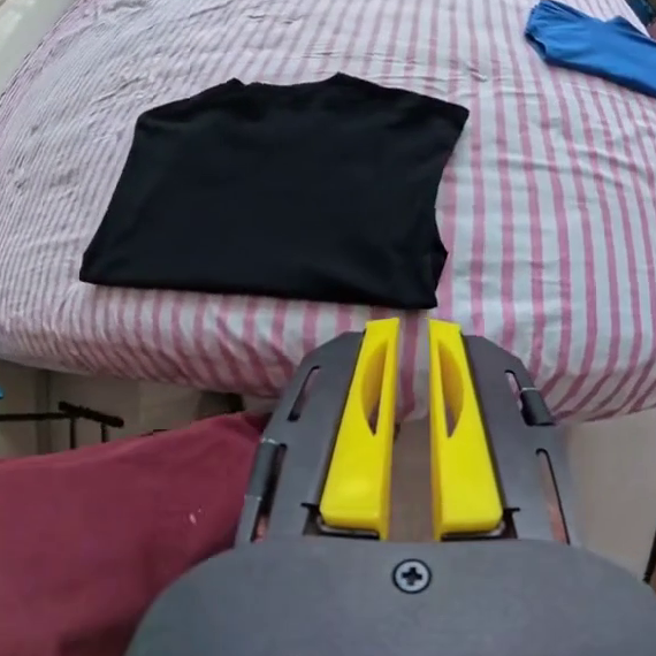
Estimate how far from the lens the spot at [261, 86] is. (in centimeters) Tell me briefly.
45.8 cm from the camera.
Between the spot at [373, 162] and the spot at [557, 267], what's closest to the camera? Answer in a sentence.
The spot at [557, 267] is closer to the camera.
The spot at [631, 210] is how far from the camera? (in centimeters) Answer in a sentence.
The depth is 31.0 cm.
